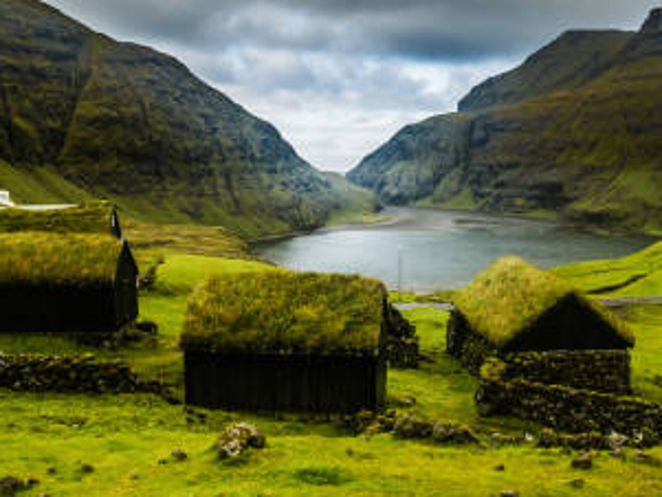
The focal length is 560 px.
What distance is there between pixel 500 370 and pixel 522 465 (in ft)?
29.2

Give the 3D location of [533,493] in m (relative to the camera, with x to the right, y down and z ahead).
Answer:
(5.33, 6.34, 14.88)

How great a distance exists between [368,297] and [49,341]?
60.2ft

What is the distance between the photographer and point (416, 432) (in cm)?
1993

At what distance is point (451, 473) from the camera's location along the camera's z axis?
1596cm

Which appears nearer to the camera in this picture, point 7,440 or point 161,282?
point 7,440

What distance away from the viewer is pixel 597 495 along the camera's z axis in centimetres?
1504

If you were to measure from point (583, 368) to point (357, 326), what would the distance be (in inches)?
520

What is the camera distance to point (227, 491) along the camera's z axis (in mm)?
13721

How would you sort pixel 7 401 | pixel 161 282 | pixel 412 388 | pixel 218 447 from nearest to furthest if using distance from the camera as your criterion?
pixel 218 447 < pixel 7 401 < pixel 412 388 < pixel 161 282

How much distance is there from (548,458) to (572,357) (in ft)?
39.1

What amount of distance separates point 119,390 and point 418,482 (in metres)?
13.9

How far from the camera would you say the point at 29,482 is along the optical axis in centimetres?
1458

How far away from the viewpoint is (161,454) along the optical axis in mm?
16992

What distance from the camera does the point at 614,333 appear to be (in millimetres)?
28646

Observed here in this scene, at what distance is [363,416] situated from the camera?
73.0 ft

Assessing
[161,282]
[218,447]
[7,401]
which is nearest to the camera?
[218,447]

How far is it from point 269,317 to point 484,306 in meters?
14.2

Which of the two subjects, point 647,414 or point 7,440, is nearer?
point 7,440

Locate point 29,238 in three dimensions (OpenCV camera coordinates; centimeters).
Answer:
(-1769, -72, 3455)

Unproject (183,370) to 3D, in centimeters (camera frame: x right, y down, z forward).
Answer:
(-669, 554, 2704)

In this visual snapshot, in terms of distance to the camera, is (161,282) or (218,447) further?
(161,282)

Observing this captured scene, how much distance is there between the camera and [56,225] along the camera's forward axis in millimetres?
46475
